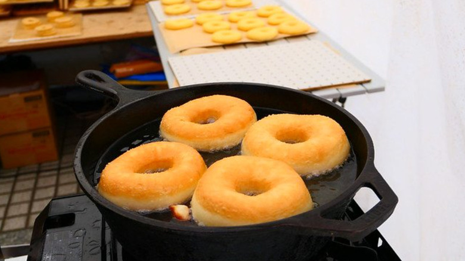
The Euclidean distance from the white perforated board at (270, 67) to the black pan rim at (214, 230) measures 62.8 cm.
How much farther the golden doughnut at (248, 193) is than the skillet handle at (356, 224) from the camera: 9.5 cm.
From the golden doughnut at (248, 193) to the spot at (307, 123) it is 11.5 cm.
